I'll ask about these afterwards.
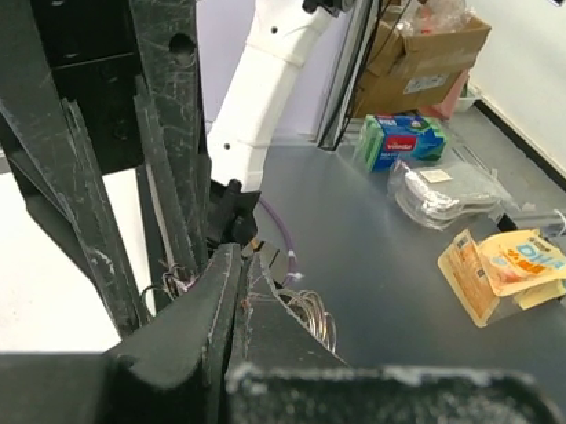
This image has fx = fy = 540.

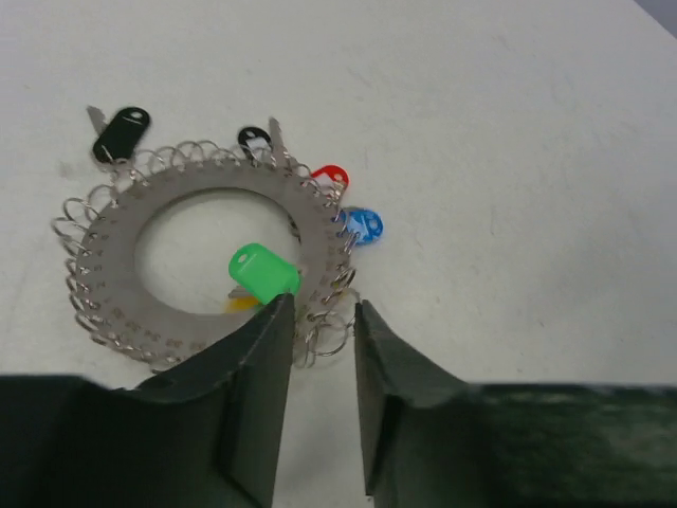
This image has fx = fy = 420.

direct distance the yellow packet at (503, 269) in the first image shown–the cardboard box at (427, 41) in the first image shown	48 cm
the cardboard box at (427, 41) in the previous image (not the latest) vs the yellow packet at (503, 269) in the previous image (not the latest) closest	The yellow packet
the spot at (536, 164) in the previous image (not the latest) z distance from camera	268 cm
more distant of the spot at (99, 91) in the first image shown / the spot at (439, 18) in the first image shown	The spot at (439, 18) in the first image shown
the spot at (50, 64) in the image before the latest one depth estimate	15 cm
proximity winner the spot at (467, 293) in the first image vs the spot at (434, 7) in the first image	The spot at (467, 293) in the first image
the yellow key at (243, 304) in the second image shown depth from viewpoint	23 cm
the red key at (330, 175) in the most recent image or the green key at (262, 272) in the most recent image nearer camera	The green key
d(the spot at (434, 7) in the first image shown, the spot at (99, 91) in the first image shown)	103 cm
